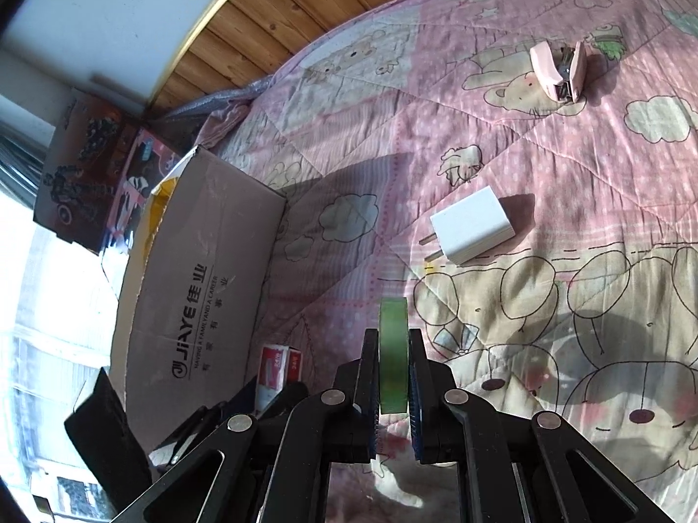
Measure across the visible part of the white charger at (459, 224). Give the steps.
Real size ≈ 3.4 cm
Edges: (449, 205), (476, 256)
Size in pixels = √((476 - 449)² + (256 - 205)²) = 58 px
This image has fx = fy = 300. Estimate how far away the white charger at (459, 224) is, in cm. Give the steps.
Distance = focal length × real size / size in pixels = 300 × 3.4 / 58 = 17.6 cm
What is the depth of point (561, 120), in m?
0.170
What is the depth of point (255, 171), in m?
0.404
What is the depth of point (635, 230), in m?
0.125
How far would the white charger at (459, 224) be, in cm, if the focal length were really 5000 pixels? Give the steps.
Distance = focal length × real size / size in pixels = 5000 × 3.4 / 58 = 293.1 cm
